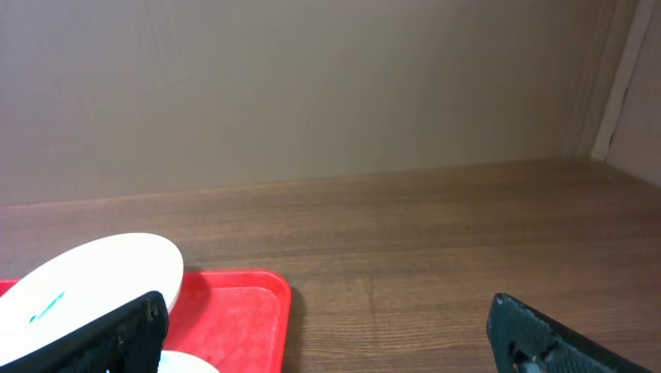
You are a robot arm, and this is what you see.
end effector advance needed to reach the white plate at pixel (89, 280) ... 8.9in.
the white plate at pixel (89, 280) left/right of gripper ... Left.
